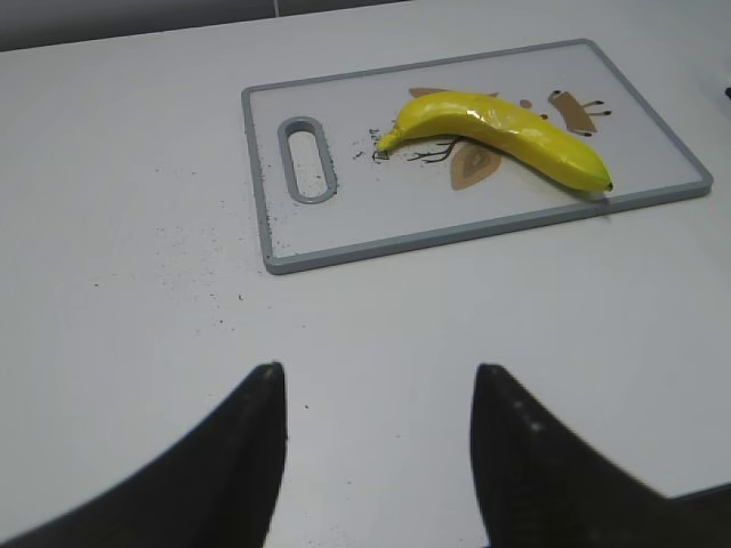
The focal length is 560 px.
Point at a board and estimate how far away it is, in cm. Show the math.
Position in the image: (440, 191)
Edges: (252, 183), (653, 109)
Apparent size = sqrt((653 - 252)**2 + (183 - 109)**2) = 408 px
Real size ~ 34.8 cm
Distance from the camera = focal length * real size / apparent size = 560 * 34.8 / 408 = 47.8 cm
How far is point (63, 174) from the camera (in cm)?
47.1
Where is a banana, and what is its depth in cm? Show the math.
Position in the image: (491, 120)
Edges: (397, 116), (597, 155)
Apparent size = sqrt((597 - 397)**2 + (155 - 116)**2) = 204 px
Real size ~ 15.7 cm
Distance from the camera = focal length * real size / apparent size = 560 * 15.7 / 204 = 43.1 cm
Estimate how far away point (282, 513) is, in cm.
29.9
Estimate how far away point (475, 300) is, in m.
0.379
